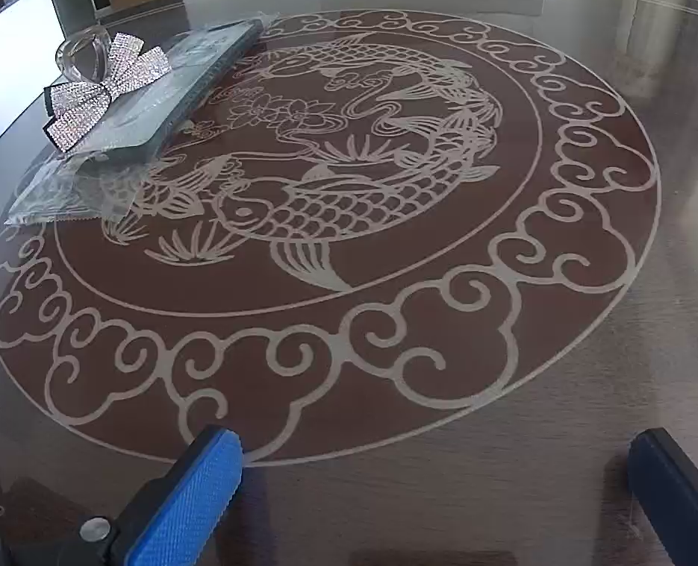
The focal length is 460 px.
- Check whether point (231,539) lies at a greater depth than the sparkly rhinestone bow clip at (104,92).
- no
